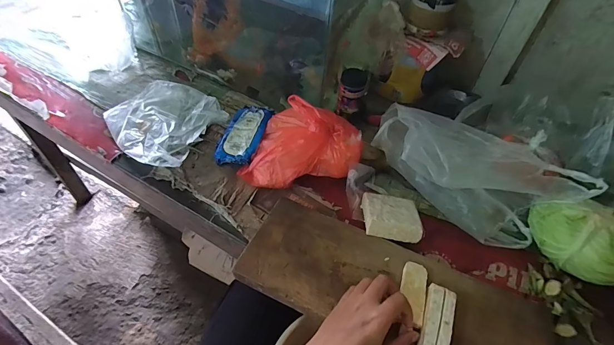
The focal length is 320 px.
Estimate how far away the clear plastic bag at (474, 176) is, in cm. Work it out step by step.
Opposite edges: (393, 103), (594, 197)
True size ≈ 38.5 cm
Size in the image = √((594 - 393)² + (197 - 103)²) = 222 px
Depth = focal length · true size / size in the image = 320 · 38.5 / 222 = 55.5 cm
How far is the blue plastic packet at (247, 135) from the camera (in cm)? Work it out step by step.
Opposite edges: (253, 105), (223, 164)
True size ≈ 13.1 cm
Size in the image = √((253 - 223)² + (164 - 105)²) = 66 px
Depth = focal length · true size / size in the image = 320 · 13.1 / 66 = 63.5 cm
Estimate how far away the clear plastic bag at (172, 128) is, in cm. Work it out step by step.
Opposite edges: (129, 156), (201, 91)
True size ≈ 20.4 cm
Size in the image = √((201 - 129)² + (156 - 91)²) = 97 px
Depth = focal length · true size / size in the image = 320 · 20.4 / 97 = 67.3 cm
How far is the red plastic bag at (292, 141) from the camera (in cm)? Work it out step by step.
Opposite edges: (307, 101), (255, 187)
True size ≈ 17.7 cm
Size in the image = √((307 - 255)² + (187 - 101)²) = 100 px
Depth = focal length · true size / size in the image = 320 · 17.7 / 100 = 56.6 cm
